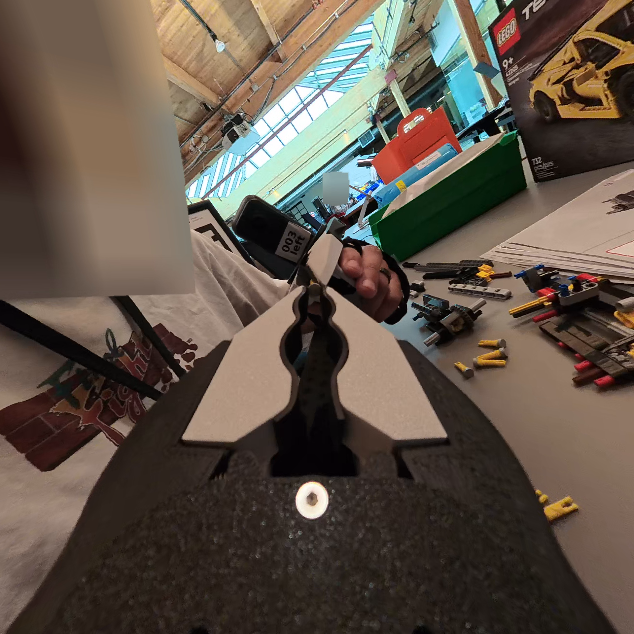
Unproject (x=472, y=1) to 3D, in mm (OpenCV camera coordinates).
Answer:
(2627, -5341, 4498)

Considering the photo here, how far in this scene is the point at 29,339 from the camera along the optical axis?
20.1 cm

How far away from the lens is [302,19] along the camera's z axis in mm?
3649

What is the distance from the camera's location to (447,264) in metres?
0.41

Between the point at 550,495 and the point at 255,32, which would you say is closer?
the point at 550,495

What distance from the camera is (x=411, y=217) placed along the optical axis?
1.743 feet

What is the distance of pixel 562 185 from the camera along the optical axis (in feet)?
1.38

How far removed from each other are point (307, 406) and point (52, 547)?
204 mm

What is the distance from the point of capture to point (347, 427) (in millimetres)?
70

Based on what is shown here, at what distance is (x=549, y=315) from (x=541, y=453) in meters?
0.12

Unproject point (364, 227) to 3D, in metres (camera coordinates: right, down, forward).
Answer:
(0.258, -0.490, 1.447)

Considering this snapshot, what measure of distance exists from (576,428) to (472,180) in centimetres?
49.2

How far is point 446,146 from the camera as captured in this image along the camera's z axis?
114.3cm

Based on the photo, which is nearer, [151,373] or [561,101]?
[151,373]

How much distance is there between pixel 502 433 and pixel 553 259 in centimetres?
21.1

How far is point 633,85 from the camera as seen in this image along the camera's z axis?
0.31m

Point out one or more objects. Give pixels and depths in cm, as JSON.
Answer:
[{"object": "green plastic tray", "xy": [452, 202], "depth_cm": 51.6}, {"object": "dark grey half-built lego assembly", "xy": [446, 319], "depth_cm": 26.9}, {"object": "grey worktop", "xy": [528, 423], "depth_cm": 16.7}]

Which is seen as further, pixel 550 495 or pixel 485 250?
pixel 485 250
